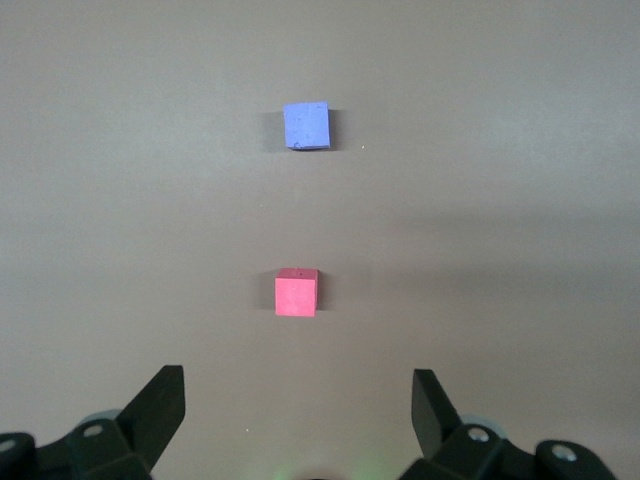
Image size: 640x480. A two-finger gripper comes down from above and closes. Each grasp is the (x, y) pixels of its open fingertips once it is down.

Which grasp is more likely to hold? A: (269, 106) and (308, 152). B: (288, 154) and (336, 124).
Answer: B

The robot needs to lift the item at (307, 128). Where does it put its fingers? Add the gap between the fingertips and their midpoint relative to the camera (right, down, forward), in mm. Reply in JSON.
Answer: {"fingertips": [[280, 127], [336, 126]], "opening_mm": 80, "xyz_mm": [-21, -170, 561]}

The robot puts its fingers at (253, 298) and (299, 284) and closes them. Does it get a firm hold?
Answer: No

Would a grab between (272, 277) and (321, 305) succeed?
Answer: Yes

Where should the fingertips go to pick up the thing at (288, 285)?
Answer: [[272, 289], [323, 291]]

